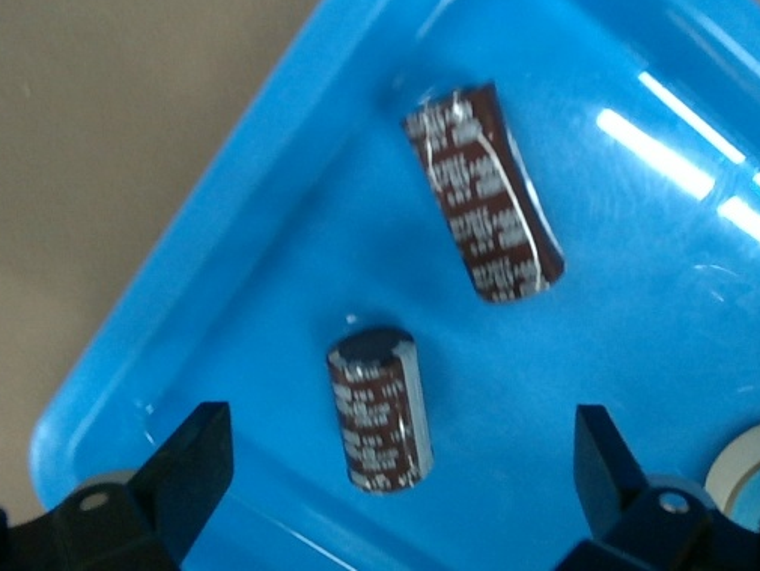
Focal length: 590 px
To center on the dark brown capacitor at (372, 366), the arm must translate left.
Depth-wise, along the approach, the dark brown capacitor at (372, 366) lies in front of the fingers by 16 mm.
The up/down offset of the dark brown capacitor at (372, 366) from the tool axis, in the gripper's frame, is 15 mm up.
